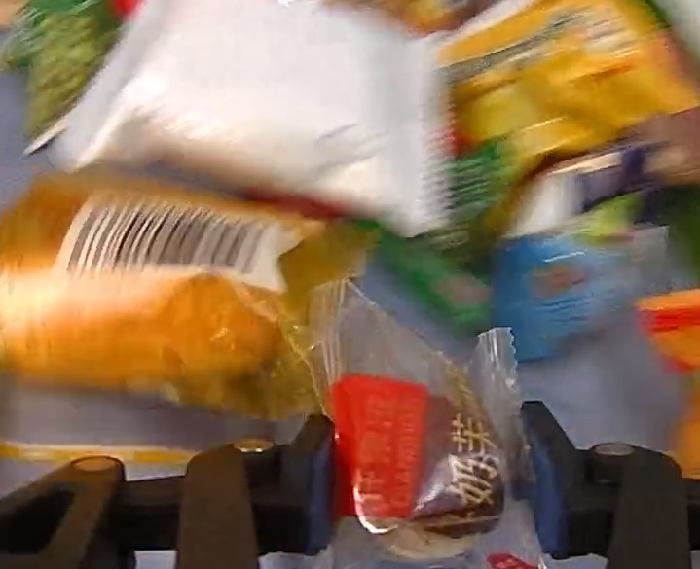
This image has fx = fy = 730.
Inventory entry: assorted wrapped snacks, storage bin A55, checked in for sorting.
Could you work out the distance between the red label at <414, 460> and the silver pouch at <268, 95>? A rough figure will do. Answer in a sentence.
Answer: The distance separating the red label at <414, 460> and the silver pouch at <268, 95> is roughly 96 millimetres.
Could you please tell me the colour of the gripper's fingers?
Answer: The gripper's fingers are mostly black.
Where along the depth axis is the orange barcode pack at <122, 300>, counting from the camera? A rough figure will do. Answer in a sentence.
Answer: From where the picture was taken, the orange barcode pack at <122, 300> is about 150 millimetres away.
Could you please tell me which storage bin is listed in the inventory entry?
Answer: Bin A55.
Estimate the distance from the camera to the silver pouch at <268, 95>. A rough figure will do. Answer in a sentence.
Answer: The camera's distance to the silver pouch at <268, 95> comes out to 174 millimetres.
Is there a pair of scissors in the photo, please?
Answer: No, there isn't.
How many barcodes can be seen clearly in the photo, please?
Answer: There is one barcode clearly visible.
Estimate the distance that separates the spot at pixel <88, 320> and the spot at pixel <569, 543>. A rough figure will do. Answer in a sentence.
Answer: As the crow flies, the spot at pixel <88, 320> to the spot at pixel <569, 543> is 106 millimetres.
